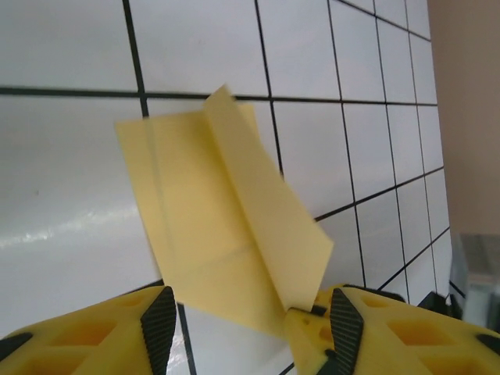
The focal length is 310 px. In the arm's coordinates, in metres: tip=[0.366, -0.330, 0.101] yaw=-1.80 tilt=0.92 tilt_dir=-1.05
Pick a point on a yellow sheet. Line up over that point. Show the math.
Yellow sheet: at (221, 215)
Where the gripper would land: (134, 270)
Error right in the picture ≈ 0.055 m
Error up in the picture ≈ 0.029 m
Picture right, in the arm's axes = (cos(yaw), sin(yaw)) = (cos(-1.80), sin(-1.80)) = (-0.227, -0.974)
Picture up, in the arm's axes = (-sin(yaw), cos(yaw)) = (0.974, -0.227)
Move = error right * picture right + error up * picture up = 0.055 * (-0.227, -0.974) + 0.029 * (0.974, -0.227) = (0.016, -0.060) m
New position = tip + move = (0.366, -0.330) + (0.016, -0.060) = (0.382, -0.390) m
Distance to move = sqrt(0.016^2 + (-0.060)^2) = 0.062 m
Lined up to begin with (within 0.02 m)? 0.062 >= 0.02, so no
